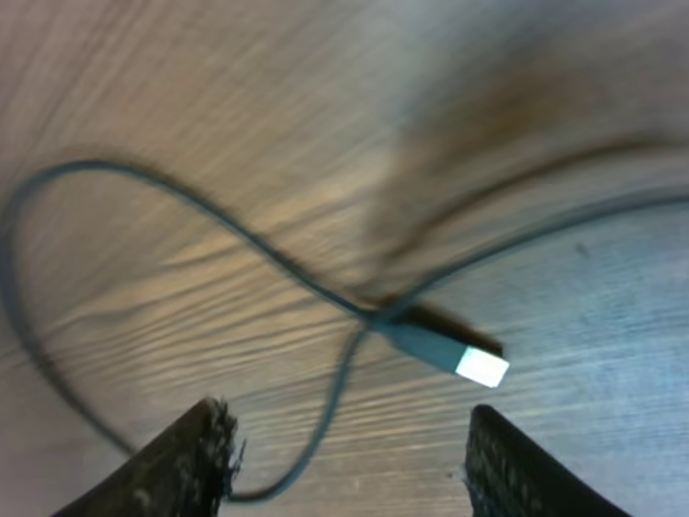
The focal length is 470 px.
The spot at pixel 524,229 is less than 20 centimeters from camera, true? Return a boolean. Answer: True
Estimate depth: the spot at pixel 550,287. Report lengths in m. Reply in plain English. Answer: The camera is separated from the spot at pixel 550,287 by 0.16 meters.
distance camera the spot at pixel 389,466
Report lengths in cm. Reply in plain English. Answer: The spot at pixel 389,466 has a depth from the camera of 22 centimeters.
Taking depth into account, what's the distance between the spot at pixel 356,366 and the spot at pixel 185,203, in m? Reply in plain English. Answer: The estimated distance from the spot at pixel 185,203 to the spot at pixel 356,366 is 0.10 meters.
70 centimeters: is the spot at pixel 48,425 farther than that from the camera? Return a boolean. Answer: False
